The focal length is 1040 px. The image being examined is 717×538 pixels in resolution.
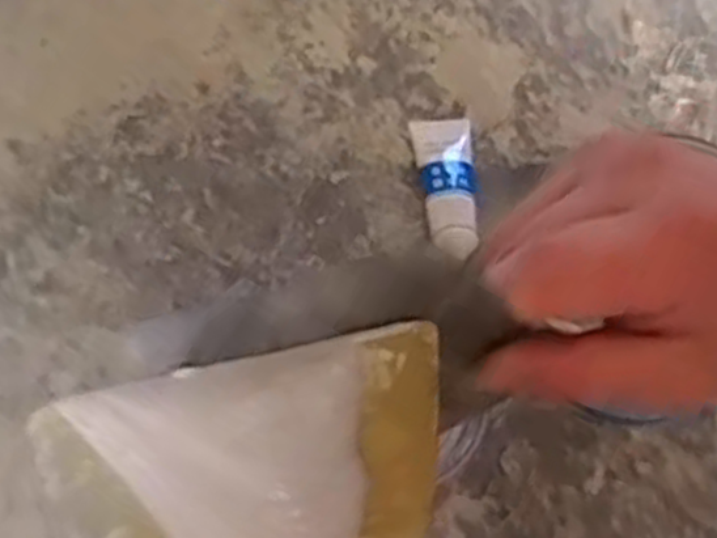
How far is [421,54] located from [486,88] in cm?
6.8

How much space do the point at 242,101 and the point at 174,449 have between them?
27.78 inches

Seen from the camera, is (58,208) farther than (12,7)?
No

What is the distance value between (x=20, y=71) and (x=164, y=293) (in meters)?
0.27

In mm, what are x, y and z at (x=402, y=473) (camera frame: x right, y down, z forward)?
(11, 51, 265)

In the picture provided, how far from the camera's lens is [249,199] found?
86.7 cm

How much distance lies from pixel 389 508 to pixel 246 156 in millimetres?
652

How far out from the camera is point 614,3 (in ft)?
3.19

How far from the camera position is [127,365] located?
81.7 cm

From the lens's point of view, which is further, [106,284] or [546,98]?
[546,98]

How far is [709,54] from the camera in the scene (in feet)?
3.08

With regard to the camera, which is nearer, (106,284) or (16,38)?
(106,284)

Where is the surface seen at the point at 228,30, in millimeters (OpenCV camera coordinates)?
(-118, -217, 944)

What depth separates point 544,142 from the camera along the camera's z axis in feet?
2.95

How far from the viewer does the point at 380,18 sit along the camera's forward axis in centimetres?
96.5

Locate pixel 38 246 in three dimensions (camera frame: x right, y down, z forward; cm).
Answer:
(-25.3, -2.0, 85.6)

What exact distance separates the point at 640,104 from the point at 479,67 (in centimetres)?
14.9

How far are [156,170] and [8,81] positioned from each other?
166 millimetres

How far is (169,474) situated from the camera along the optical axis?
0.803 feet

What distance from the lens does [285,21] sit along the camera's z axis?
0.97 m

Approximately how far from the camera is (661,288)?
0.916ft
